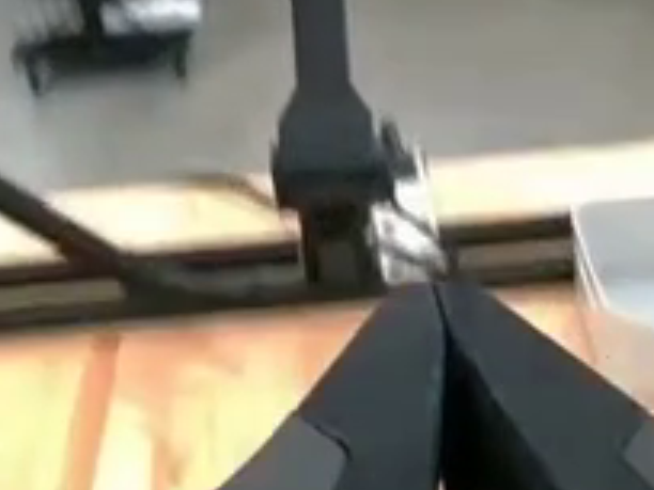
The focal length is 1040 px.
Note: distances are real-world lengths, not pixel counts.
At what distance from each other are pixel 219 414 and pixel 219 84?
75.46 inches

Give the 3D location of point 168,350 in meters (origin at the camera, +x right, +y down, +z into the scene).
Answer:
(-0.118, 0.077, 0.782)

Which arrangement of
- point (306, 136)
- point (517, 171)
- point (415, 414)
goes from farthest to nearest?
point (517, 171) > point (306, 136) > point (415, 414)

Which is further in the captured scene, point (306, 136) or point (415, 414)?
point (306, 136)

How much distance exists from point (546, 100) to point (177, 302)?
1810mm

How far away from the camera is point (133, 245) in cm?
86.8

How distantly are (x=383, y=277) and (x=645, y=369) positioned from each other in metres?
0.21

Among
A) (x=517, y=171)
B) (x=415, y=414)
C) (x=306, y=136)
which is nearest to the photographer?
(x=415, y=414)

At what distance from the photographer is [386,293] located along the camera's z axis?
2.639 feet

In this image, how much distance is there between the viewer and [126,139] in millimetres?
2406

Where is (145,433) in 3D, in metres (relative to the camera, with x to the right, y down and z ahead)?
(-0.124, 0.127, 0.722)

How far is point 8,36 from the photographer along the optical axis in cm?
288.6

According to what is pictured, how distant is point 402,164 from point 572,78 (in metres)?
1.77

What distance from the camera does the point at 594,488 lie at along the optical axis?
6.5 cm

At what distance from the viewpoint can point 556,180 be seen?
0.89 m

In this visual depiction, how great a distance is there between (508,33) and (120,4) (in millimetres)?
1029

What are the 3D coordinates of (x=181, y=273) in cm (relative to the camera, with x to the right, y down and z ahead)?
(-11.3, 2.1, 81.2)

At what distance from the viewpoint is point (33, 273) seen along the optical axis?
839 millimetres

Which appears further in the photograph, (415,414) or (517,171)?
(517,171)

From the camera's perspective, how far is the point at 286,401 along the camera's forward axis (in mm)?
732

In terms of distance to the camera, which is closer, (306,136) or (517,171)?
(306,136)

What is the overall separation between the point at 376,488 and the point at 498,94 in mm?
2496

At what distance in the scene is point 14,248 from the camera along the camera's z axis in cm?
87.4
